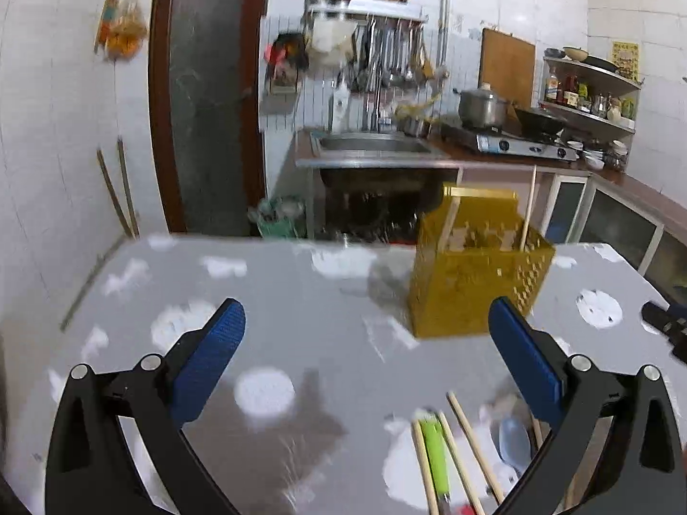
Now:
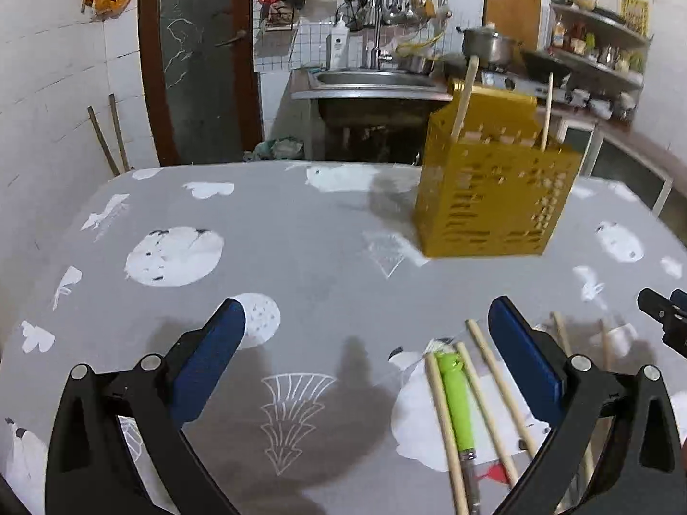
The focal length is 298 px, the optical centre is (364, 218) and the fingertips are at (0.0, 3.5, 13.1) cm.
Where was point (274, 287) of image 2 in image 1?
[284, 362]
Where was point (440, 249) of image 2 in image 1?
[429, 331]
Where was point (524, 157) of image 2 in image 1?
[501, 259]
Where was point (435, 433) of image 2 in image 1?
[418, 481]
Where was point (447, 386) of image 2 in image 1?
[429, 443]
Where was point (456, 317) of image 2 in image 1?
[439, 389]
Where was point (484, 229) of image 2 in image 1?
[468, 313]
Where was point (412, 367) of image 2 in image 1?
[401, 431]
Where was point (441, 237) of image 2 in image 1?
[430, 321]
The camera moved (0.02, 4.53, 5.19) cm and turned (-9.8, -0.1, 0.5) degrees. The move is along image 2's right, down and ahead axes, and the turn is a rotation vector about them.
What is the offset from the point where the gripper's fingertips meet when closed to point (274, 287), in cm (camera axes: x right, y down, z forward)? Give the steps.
Match in image 1: (284, 362)
Lens distortion: too large to triangulate
Depth ≈ 25.1 cm
Right of the camera ≈ -8.1 cm
Down from the camera ≈ 6.2 cm
From the fingertips = (right, down, depth) − fingertips = (-8.1, 6.2, 25.1) − (0.0, 3.5, 13.1) = (-8.1, 2.7, 12.0) cm
Would closing now pinch that exact spot? no
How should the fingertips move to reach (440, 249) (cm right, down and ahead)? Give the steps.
Match in image 1: (429, 331)
Lens distortion: too large to triangulate
Depth ≈ 29.2 cm
Right of the camera ≈ 7.7 cm
Down from the camera ≈ 3.2 cm
From the fingertips = (right, down, depth) − fingertips = (7.7, 3.2, 29.2) − (0.0, 3.5, 13.1) = (7.7, -0.3, 16.1) cm
Would closing now pinch that exact spot? no
